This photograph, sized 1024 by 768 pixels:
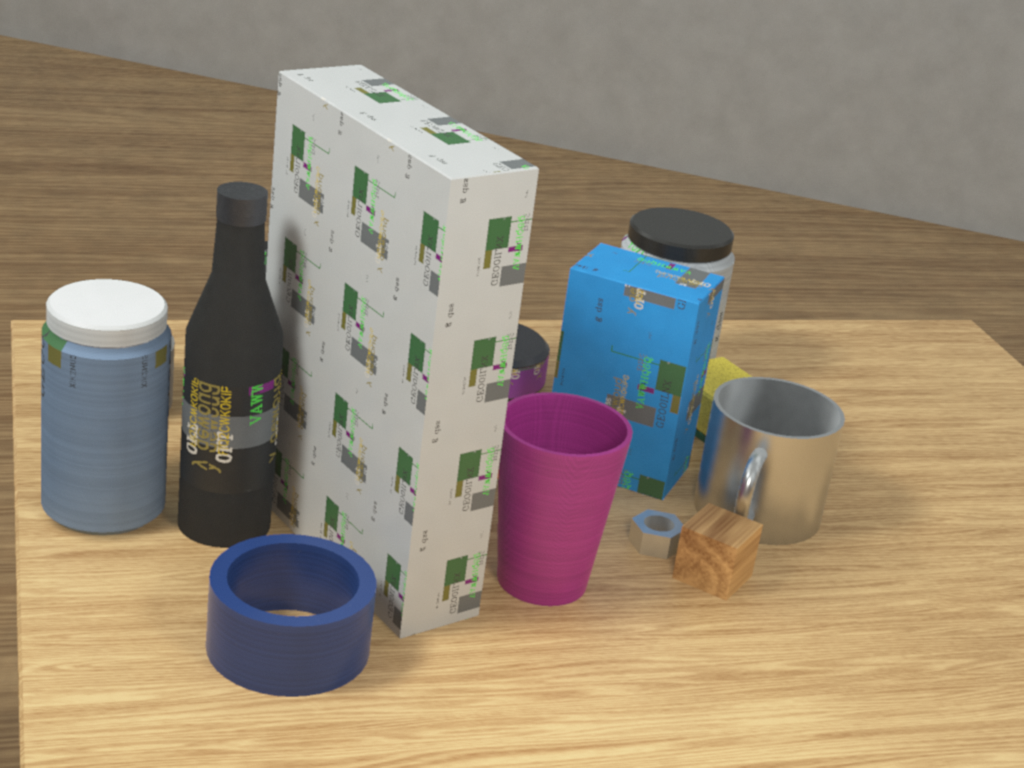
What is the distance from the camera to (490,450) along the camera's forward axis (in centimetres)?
101.6

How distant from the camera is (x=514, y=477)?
3.459 feet

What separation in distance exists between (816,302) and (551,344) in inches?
76.09

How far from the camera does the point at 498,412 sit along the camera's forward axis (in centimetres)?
100.6

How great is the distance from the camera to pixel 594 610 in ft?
3.590

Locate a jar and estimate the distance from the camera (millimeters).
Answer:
(104, 406), 1055 millimeters

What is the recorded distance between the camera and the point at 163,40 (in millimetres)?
4067

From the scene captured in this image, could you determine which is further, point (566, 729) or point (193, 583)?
point (193, 583)

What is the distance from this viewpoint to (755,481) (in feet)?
3.742

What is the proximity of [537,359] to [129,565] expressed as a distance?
15.23 inches

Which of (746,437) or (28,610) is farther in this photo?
(746,437)

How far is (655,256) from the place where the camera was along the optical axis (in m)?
1.324

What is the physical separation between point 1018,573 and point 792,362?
327 millimetres

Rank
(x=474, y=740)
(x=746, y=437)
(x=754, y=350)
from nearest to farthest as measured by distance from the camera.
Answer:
1. (x=474, y=740)
2. (x=746, y=437)
3. (x=754, y=350)

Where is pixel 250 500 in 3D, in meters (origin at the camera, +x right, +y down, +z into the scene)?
(-0.165, 0.074, 1.098)

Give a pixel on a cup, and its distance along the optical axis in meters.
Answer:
(555, 493), 1.045 meters

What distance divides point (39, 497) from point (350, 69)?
1.136ft

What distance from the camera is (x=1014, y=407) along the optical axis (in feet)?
4.727

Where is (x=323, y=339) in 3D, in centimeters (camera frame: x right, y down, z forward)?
(-11.4, -2.7, 105.4)
